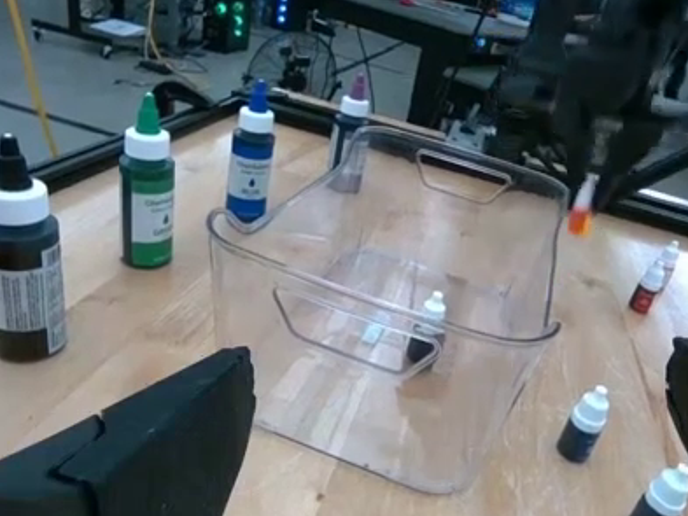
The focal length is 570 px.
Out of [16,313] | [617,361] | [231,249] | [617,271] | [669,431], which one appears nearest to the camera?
[231,249]

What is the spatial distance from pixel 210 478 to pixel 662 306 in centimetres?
51.0

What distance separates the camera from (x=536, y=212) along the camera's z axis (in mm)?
419

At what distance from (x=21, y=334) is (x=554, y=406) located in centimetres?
30.2

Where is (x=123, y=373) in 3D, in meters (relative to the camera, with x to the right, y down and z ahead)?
(-0.115, 0.061, 0.311)

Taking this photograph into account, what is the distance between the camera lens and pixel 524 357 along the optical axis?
0.226 meters

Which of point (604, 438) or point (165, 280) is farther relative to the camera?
point (165, 280)

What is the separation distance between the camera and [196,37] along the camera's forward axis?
3699mm

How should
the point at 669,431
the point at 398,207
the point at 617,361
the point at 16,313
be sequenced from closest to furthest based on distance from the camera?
1. the point at 16,313
2. the point at 669,431
3. the point at 617,361
4. the point at 398,207

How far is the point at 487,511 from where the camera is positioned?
27.1cm

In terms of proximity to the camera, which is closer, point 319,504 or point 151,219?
point 319,504

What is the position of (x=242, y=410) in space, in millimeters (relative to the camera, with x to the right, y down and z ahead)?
(-17, 27, 101)

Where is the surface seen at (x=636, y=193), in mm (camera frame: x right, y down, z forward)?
(378, -84, 696)

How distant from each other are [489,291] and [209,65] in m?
3.420

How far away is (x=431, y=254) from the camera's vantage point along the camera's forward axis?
468 mm

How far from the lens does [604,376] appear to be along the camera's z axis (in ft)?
1.241

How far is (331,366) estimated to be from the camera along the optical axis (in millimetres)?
265

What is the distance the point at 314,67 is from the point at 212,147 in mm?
2267

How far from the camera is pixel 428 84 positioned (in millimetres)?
1077

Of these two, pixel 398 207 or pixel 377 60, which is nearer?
pixel 398 207

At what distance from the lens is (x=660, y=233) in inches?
25.73

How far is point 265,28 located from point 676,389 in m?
4.134

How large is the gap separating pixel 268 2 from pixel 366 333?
4.015 metres
